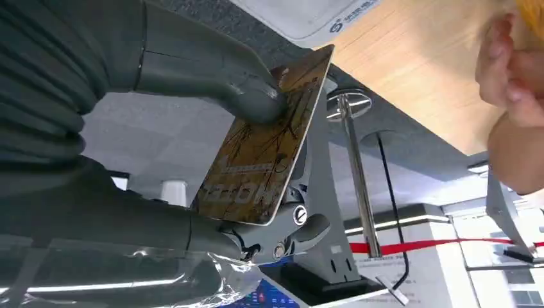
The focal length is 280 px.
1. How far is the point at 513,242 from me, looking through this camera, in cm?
~268.9 centimeters
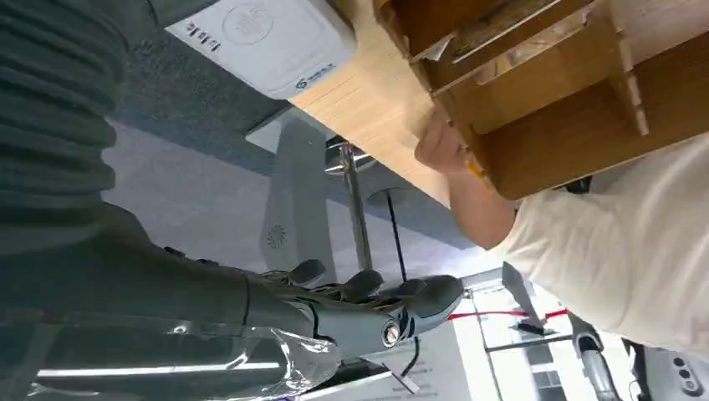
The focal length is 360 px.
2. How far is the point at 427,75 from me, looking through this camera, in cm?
~22.3 centimeters
